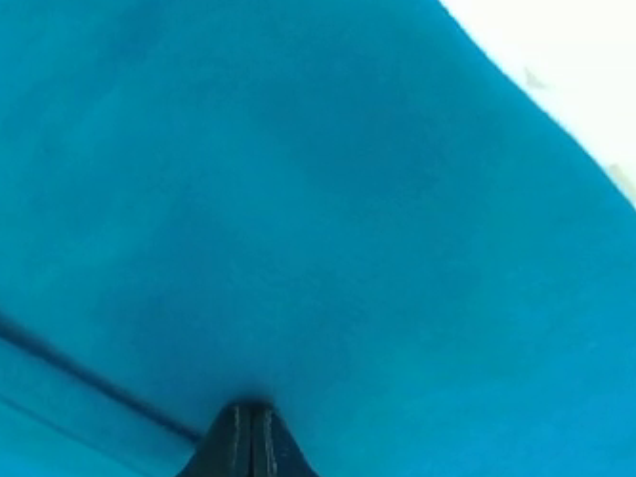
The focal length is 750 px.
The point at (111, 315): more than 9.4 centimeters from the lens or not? Yes
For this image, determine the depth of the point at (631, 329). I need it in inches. 5.9 inches
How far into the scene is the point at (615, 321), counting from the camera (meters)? 0.148 meters
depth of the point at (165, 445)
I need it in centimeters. 14.4 centimeters
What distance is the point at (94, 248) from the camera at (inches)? 4.8 inches
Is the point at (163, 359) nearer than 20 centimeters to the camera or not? Yes
